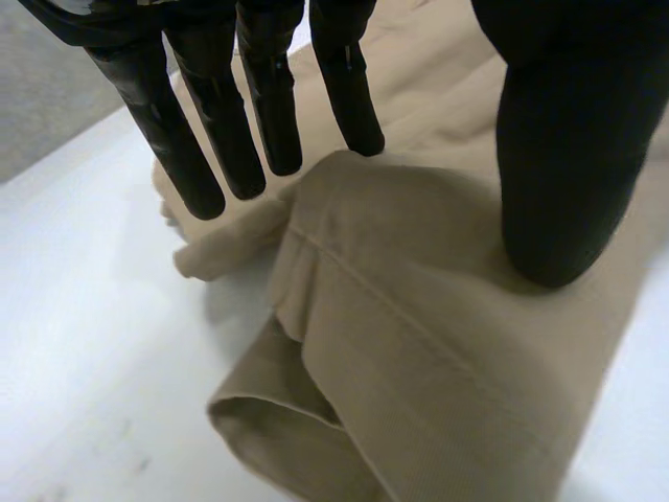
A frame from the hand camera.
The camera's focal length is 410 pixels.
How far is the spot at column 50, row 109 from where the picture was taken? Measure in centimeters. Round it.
57 cm.
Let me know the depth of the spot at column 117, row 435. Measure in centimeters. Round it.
18 cm.
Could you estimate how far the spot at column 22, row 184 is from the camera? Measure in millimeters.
525 mm.
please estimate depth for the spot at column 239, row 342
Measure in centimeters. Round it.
19 cm.
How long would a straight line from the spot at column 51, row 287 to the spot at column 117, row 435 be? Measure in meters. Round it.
0.17 m.
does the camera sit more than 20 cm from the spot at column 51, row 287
Yes.
